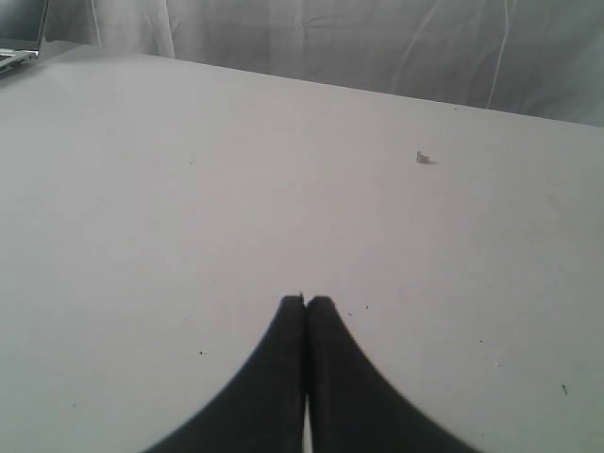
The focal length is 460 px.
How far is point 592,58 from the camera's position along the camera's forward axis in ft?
2.027

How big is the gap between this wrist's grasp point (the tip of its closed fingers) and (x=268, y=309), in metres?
0.200

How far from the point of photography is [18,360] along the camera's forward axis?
270 millimetres

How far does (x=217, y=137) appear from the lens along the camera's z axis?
0.523 meters

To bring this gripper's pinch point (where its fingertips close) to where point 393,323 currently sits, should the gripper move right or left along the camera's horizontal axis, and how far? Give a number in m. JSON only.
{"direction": "right", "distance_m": 0.060}

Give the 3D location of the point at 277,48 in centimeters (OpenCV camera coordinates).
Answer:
(-3.5, -24.3, 72.2)

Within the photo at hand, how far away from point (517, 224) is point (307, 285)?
208 mm

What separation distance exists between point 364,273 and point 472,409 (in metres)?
0.117

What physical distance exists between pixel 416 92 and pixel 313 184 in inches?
13.19

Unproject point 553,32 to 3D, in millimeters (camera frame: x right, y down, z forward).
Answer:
(332, -227, 615)

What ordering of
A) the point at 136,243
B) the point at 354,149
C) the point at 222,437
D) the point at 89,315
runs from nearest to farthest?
the point at 222,437, the point at 89,315, the point at 136,243, the point at 354,149

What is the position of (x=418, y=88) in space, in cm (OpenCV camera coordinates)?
(17.6, -17.5, 69.7)

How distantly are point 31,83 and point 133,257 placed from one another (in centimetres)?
41.4

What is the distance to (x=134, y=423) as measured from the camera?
243 millimetres

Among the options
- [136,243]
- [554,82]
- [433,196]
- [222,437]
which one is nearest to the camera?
[222,437]

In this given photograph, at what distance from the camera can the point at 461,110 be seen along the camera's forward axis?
618 millimetres

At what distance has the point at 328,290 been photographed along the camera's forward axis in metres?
0.333

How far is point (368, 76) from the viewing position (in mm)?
708

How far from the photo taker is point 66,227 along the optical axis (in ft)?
1.226

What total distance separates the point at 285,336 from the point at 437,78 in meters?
0.659

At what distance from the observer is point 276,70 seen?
742 mm

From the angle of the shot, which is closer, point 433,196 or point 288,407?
point 288,407

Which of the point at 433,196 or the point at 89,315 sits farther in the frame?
the point at 433,196

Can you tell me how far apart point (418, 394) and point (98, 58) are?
0.689 meters

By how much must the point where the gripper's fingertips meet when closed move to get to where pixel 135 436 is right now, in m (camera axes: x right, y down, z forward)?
(-0.085, 0.085, 0.118)

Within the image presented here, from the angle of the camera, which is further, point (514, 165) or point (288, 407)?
point (514, 165)

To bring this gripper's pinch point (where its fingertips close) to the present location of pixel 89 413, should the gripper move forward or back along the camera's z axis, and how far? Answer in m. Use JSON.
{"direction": "forward", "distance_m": 0.126}
